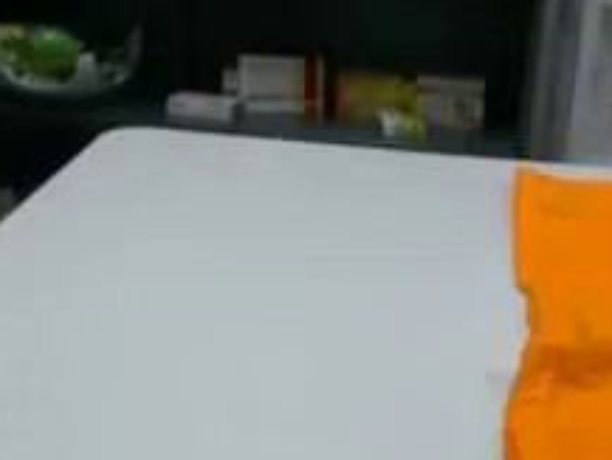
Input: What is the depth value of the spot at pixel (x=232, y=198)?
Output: 663 millimeters
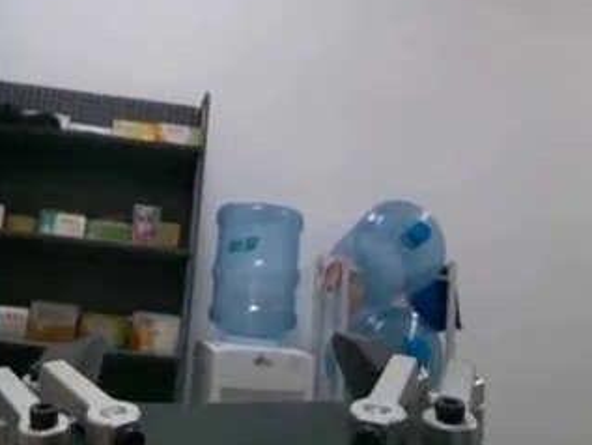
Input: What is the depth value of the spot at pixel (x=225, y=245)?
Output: 1851 millimeters
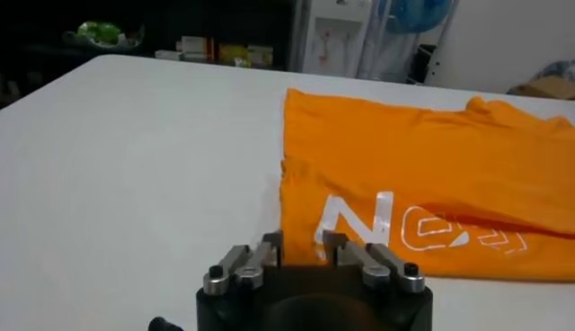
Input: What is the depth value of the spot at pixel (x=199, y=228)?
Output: 237 millimeters
